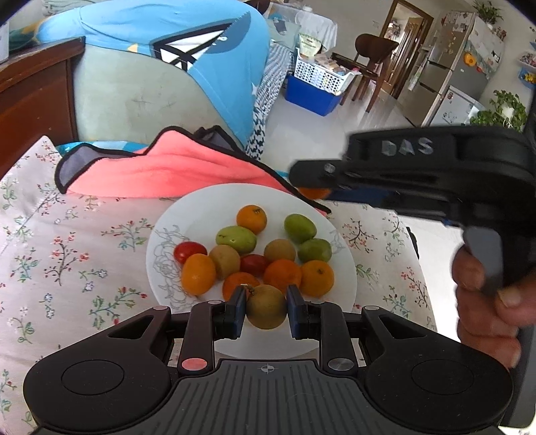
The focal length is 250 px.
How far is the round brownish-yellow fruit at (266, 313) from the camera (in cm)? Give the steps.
True size ≈ 2.4 cm
Opposite edges: (266, 284), (266, 330)
Size in pixels = 330 - 284 = 46 px
Depth = focal length × true size / size in pixels = 250 × 2.4 / 46 = 13.0 cm
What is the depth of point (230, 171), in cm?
29.8
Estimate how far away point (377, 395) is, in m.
0.045
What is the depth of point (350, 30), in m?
2.843
